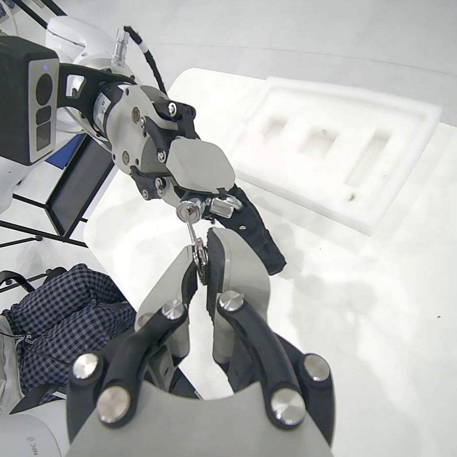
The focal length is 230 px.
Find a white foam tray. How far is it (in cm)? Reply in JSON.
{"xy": [339, 151], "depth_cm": 37.1}
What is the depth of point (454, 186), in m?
0.303
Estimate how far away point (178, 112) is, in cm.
17.2
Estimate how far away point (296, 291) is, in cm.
38.4
